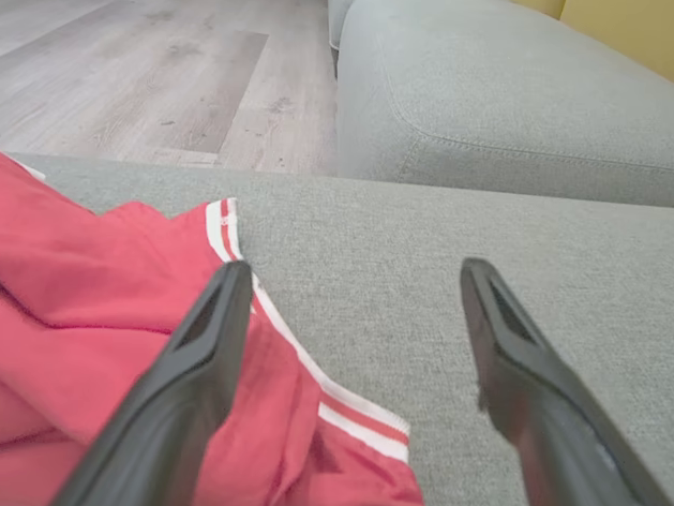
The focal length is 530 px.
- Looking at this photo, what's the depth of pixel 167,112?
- The camera is 133.4 centimetres from pixel 167,112.
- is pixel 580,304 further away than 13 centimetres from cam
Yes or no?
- yes
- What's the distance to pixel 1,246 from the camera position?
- Around 14.9 centimetres.
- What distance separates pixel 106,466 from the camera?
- Around 7.0 centimetres.
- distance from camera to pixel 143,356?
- I'd say 13.2 centimetres.
